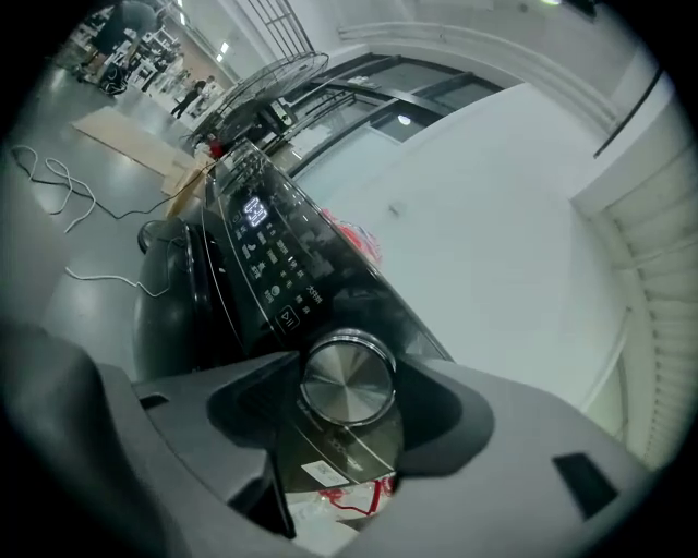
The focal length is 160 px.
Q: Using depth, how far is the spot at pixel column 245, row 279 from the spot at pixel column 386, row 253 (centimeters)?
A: ~82.2 centimeters
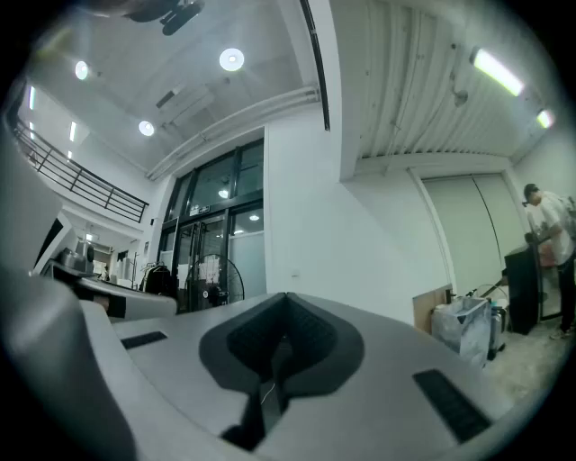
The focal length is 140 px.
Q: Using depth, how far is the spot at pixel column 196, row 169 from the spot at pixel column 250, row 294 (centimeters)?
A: ~429.7 centimeters
